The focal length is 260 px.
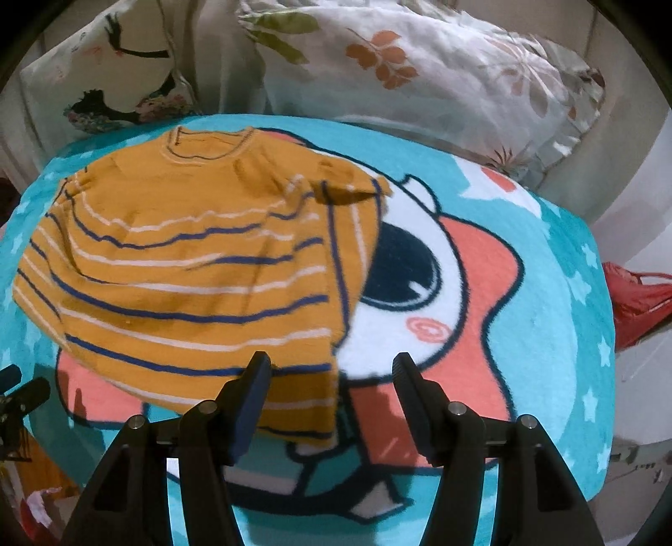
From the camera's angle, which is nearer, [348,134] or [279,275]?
[279,275]

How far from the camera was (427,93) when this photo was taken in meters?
0.22

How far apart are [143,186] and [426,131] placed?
0.34 meters

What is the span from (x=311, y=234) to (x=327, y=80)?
8.88 inches

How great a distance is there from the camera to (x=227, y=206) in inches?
7.89

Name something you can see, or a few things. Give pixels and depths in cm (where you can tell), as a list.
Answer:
- leaf-print pillow (420, 71)
- blanket (462, 294): 21.3 cm

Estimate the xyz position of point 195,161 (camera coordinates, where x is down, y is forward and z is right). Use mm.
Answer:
(-142, 236, -153)

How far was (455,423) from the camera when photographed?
67 mm

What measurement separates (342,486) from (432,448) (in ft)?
0.40

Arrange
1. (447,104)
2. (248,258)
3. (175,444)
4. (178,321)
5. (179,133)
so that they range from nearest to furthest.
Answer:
(175,444)
(178,321)
(248,258)
(447,104)
(179,133)

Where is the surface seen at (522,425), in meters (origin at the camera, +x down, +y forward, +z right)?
(0.046, 0.060, 0.064)

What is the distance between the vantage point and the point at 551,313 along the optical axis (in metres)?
0.21

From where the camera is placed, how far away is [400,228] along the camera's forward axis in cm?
23.5

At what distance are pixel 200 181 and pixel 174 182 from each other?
0.097 feet

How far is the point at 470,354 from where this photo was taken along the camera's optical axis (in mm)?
191

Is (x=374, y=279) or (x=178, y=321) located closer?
(x=178, y=321)

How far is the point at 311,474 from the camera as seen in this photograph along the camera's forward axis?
145 mm

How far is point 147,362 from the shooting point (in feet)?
0.43
